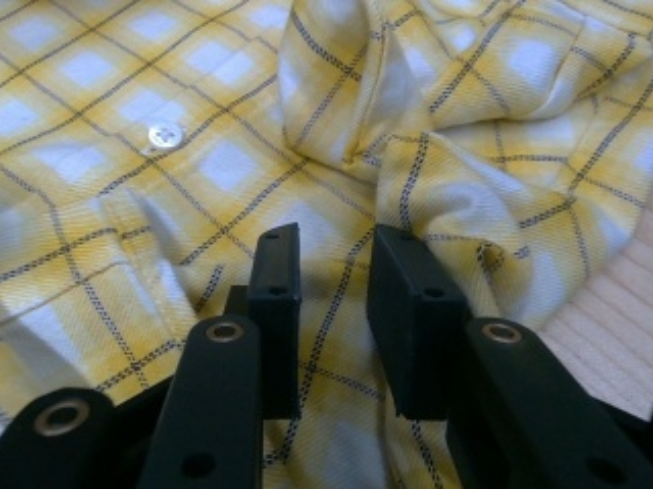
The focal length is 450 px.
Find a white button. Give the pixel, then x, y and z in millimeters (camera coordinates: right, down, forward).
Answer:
[164, 133], at (-49, -33, 130)

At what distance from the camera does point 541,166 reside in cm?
13.3

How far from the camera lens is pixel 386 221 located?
9.8cm

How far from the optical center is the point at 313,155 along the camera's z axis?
127 millimetres

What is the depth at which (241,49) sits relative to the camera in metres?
0.146

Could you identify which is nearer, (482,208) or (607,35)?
(482,208)

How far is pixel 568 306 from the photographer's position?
4.71 inches

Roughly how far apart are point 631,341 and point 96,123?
0.160 metres

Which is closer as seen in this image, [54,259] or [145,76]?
[54,259]

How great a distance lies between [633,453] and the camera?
0.049m

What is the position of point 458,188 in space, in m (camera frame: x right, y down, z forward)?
(0.026, -0.011, 0.092)

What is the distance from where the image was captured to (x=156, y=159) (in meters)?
0.126

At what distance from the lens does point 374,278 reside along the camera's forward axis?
0.094 m

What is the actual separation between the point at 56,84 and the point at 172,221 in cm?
6.8

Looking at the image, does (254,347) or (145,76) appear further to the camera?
(145,76)

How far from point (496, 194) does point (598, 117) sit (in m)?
0.073

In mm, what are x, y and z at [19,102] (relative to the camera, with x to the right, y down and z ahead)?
(-99, -46, 134)

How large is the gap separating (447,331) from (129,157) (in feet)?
0.336
